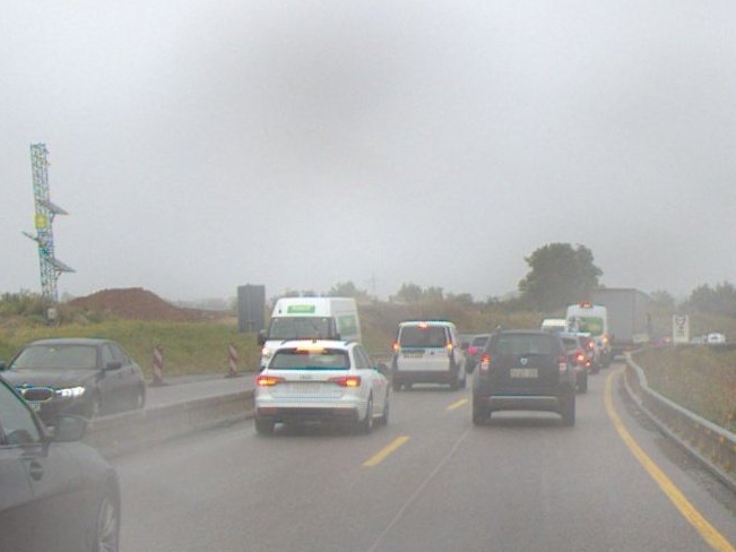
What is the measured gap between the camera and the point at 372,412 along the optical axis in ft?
90.8

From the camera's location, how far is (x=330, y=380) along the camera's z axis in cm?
2760

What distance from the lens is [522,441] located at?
2653 centimetres

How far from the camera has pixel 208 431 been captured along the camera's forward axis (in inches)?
1085
